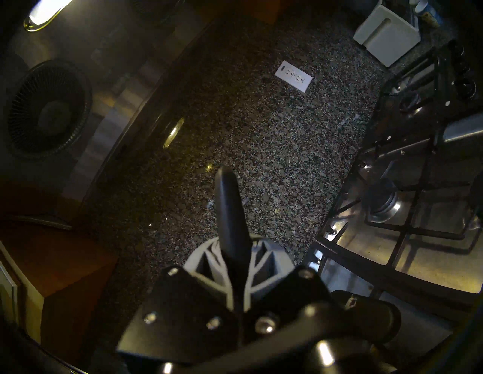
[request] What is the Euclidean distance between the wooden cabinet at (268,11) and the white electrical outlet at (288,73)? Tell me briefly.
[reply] Around 235 mm.
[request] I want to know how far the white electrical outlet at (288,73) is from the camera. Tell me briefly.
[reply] Depth: 562 mm.
